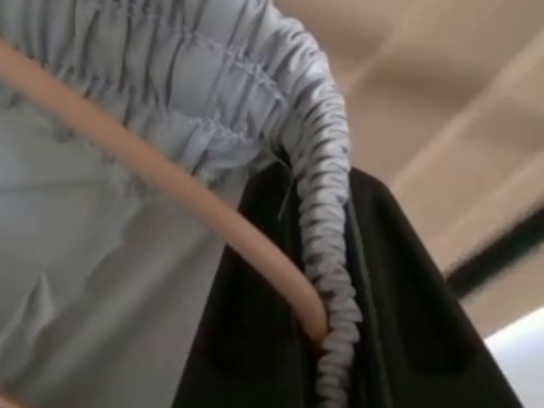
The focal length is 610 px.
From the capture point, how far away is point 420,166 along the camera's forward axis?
2.288ft

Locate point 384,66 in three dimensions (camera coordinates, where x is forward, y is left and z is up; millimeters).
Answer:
(522, -96, 116)

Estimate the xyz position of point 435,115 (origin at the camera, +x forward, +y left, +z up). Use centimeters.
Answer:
(61.2, -16.4, 8.8)

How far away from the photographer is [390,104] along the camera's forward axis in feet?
1.88

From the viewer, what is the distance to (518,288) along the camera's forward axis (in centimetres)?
106.6

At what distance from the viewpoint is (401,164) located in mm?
682

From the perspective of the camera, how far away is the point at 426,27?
19.34 inches

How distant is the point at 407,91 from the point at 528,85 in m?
0.14

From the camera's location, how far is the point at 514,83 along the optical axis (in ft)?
1.96

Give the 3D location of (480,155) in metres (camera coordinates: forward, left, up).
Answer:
(0.711, -0.242, 0.057)

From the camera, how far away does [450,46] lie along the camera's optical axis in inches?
20.49

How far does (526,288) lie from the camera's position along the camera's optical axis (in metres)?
1.07

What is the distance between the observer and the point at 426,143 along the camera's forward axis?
65.8 centimetres
